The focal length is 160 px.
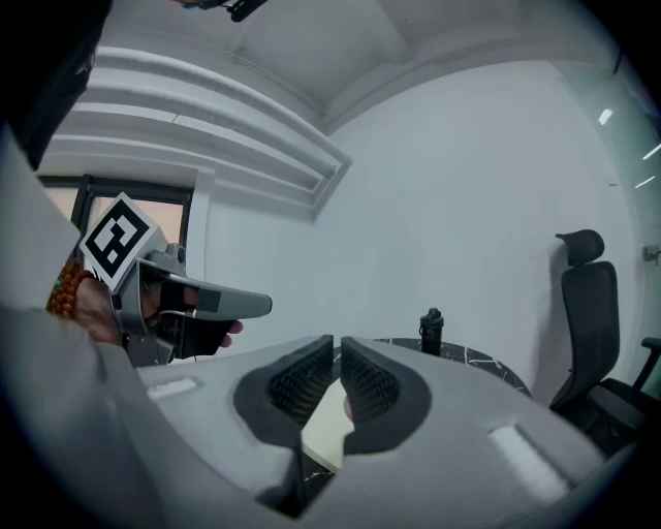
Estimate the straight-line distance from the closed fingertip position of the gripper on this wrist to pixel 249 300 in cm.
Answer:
8.0

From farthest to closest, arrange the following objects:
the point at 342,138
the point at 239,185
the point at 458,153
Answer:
the point at 342,138 > the point at 239,185 > the point at 458,153

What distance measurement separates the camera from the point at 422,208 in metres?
0.90

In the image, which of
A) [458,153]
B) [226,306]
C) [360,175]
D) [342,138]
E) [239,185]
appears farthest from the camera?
[342,138]

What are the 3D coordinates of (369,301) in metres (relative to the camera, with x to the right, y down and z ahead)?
(0.276, 0.310, 1.129)

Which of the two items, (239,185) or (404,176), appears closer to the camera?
(404,176)

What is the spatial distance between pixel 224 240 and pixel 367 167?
1.25 m

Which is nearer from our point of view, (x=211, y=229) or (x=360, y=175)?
(x=211, y=229)

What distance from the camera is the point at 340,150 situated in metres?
1.16

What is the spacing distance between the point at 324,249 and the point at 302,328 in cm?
77.2

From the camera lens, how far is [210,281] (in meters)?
0.87

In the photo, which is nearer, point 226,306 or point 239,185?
point 226,306

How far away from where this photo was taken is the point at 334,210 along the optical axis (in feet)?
4.68

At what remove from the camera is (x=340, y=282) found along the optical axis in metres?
1.33

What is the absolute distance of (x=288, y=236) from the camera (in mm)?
1394

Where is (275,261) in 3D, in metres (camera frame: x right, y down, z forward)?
(-0.479, 0.018, 1.267)

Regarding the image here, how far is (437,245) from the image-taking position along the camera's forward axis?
0.83m

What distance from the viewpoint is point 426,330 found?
1.620 ft

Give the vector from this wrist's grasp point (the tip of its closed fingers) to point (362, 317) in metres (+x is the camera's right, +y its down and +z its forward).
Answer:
(0.238, 0.398, 1.055)

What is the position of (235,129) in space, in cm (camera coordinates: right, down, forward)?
(-64.3, -86.9, 76.2)

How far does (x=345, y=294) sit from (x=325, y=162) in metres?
1.23

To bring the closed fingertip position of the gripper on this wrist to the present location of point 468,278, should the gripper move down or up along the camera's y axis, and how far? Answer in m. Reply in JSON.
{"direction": "down", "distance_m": 0.051}

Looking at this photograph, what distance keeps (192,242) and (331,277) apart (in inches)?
43.17

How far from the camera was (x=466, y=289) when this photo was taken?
0.71 meters

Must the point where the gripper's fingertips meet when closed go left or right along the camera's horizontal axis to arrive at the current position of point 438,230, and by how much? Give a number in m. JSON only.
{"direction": "right", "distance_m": 0.648}

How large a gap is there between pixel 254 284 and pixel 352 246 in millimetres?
827

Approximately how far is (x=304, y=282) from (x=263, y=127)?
4.296 feet
